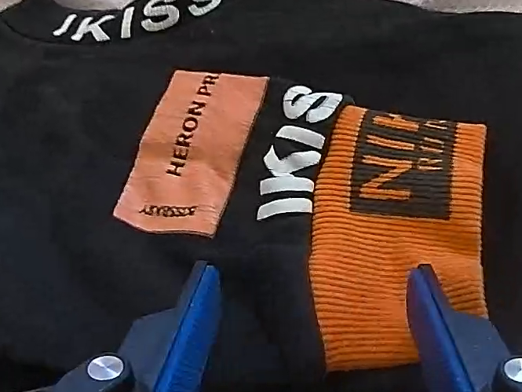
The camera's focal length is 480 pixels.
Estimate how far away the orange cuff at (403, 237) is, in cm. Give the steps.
Physical span ≈ 5.1 cm
Edges: (310, 238), (481, 237)
Apparent span = √((481 - 310)² + (238 - 237)²) = 171 px
Depth = focal length · physical span / apparent span = 480 · 5.1 / 171 = 14.3 cm
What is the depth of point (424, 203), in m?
0.144
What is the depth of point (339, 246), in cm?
14.0
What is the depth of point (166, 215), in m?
0.155
